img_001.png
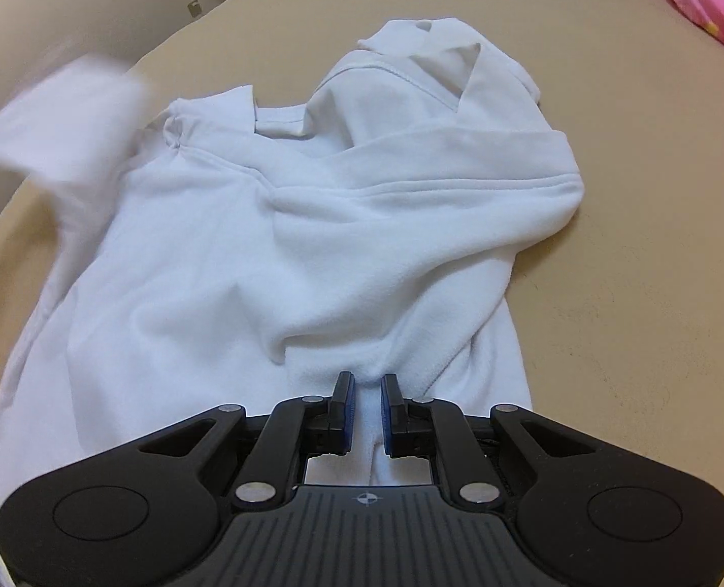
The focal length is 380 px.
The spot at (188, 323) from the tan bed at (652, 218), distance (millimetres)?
They're about 298 mm apart.
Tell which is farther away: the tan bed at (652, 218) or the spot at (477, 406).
That's the tan bed at (652, 218).
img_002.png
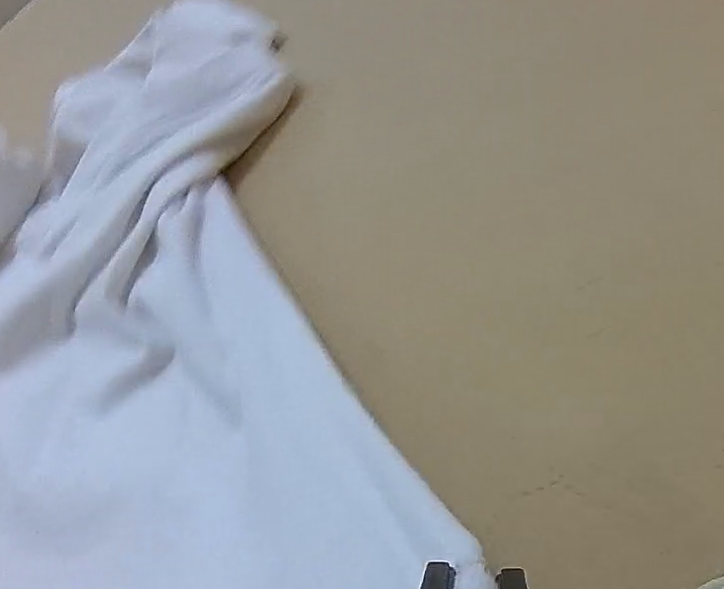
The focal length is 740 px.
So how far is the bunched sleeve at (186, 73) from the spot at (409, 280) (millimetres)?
roughly 268 mm
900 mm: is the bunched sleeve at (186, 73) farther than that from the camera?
No
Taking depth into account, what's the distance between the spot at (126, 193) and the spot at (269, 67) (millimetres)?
The distance is about 130 mm.
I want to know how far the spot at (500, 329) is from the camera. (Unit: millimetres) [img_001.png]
The depth is 172 mm.
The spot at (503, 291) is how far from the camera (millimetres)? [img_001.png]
The depth is 166 mm.
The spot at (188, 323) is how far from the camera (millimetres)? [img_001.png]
I'd say 185 mm.
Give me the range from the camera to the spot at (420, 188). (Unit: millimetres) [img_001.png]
It's about 180 mm away.
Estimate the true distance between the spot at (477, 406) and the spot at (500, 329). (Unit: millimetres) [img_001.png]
Roughly 43 mm in a straight line.
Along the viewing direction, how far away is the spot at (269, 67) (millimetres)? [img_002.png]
Somewhere near 470 mm.
